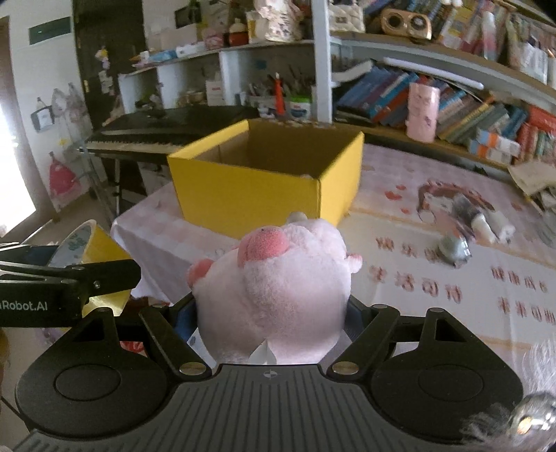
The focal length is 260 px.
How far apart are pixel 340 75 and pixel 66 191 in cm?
247.0

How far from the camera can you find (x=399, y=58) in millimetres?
626

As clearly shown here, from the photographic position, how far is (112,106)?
63.31 inches

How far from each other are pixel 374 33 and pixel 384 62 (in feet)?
0.300

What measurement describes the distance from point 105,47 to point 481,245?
2.348m

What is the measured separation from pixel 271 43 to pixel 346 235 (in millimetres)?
657

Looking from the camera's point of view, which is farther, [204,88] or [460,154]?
[204,88]

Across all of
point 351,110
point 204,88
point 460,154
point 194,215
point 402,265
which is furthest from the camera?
point 204,88

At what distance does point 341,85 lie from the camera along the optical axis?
70.2 cm

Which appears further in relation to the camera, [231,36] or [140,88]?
[140,88]

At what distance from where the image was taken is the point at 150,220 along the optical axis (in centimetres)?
42.9

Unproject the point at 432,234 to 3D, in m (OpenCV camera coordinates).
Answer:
(0.256, 0.006, 0.349)

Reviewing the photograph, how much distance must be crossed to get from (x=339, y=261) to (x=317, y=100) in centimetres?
70.5

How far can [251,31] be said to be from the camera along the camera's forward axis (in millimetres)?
674

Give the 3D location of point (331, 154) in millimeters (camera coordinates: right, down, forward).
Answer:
(111, -135, 434)

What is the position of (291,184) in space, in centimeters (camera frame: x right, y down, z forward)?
(2.4, -4.9, 26.7)

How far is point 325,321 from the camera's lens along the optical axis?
0.314ft

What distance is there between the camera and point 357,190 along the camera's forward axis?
448mm

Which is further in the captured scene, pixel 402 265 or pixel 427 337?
pixel 402 265

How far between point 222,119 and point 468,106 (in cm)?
77.4

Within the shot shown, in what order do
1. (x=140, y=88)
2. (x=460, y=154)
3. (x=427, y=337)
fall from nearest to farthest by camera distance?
1. (x=427, y=337)
2. (x=460, y=154)
3. (x=140, y=88)

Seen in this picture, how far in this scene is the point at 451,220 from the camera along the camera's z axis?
37.5cm

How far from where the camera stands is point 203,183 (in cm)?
33.9
